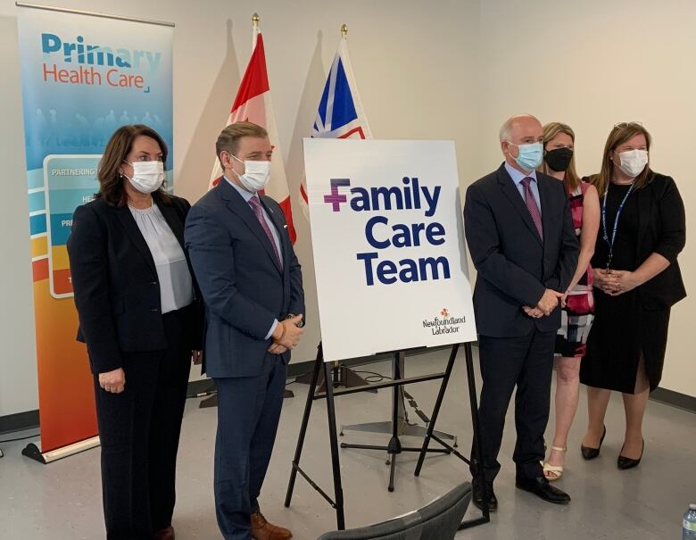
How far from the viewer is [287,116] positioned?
16.3ft

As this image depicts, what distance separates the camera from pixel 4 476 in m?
3.47

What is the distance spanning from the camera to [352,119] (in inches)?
180

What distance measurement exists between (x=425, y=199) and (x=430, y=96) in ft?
10.1

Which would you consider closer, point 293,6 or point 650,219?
point 650,219

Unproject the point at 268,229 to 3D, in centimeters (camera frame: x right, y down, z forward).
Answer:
(-29, -15, 257)

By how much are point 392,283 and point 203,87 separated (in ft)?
8.12

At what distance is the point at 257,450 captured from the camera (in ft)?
8.84

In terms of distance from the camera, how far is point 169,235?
103 inches

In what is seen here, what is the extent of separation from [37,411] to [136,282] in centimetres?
222

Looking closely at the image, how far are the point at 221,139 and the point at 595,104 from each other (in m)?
3.41

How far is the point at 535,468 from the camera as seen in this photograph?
127 inches

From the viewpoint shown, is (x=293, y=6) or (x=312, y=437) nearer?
(x=312, y=437)

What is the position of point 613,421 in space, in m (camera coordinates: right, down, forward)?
(1.62, 0.93, 4.26)

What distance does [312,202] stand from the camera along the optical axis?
8.84 feet

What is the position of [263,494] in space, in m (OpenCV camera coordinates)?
(-0.39, 1.05, 3.25)

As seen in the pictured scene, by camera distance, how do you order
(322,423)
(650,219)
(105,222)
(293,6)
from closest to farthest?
(105,222) → (650,219) → (322,423) → (293,6)

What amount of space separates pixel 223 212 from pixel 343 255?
0.55 m

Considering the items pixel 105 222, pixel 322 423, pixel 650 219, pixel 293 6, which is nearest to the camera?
pixel 105 222

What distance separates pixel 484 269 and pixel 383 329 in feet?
1.67

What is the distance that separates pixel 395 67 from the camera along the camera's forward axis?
18.1 feet

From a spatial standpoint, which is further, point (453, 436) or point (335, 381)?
point (335, 381)

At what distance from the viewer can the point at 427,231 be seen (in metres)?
2.91
